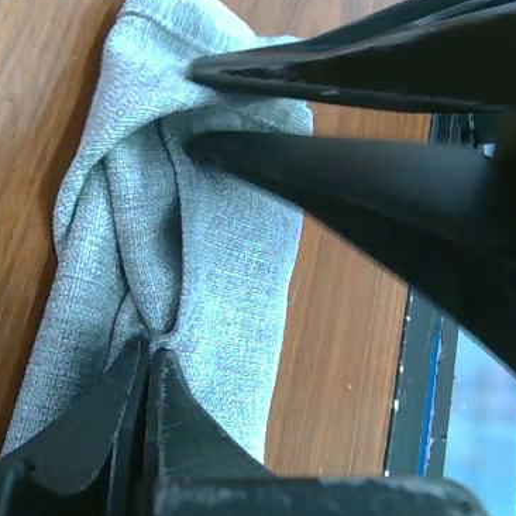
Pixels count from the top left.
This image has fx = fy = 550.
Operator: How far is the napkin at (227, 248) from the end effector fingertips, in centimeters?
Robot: 4.0 cm
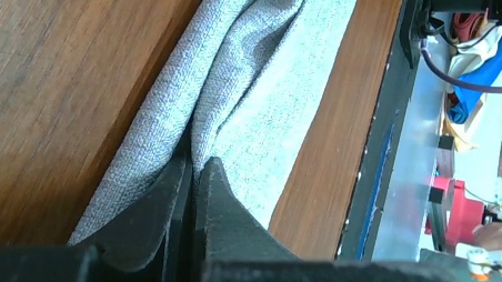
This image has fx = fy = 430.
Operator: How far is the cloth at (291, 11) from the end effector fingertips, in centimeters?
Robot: 6.3 cm
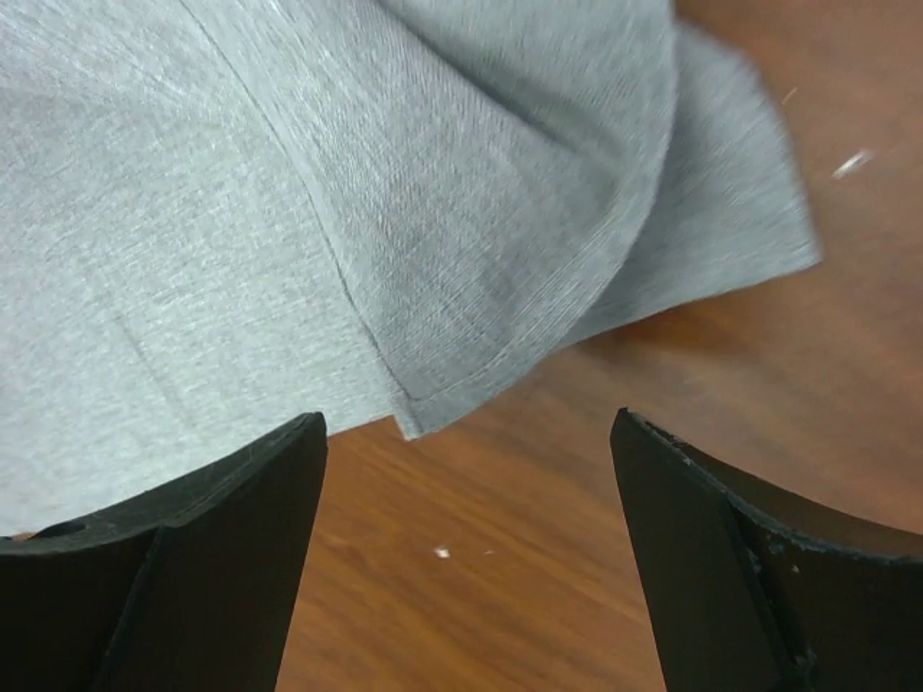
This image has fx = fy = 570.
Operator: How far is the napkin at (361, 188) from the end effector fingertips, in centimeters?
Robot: 6.5 cm
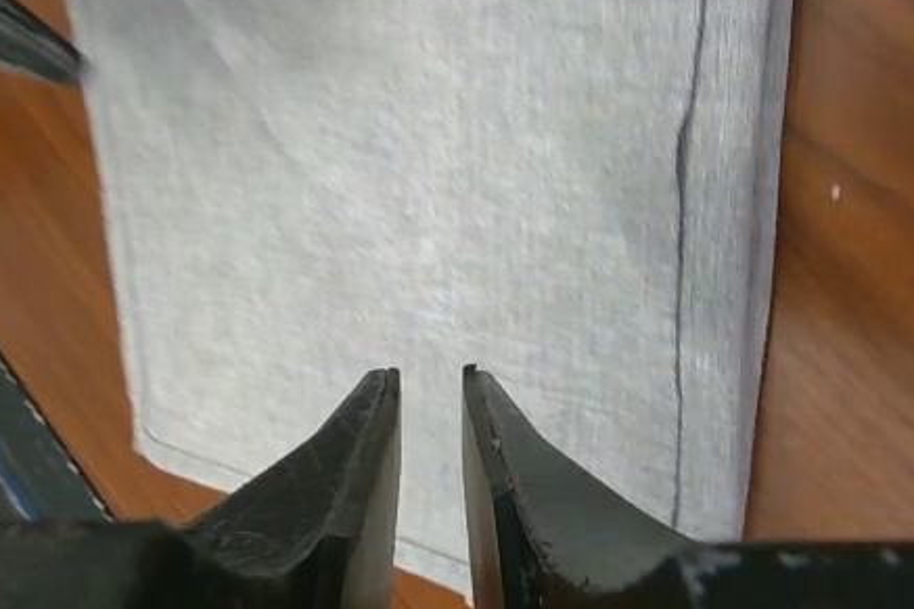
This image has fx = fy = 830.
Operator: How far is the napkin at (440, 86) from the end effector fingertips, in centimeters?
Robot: 10.3 cm
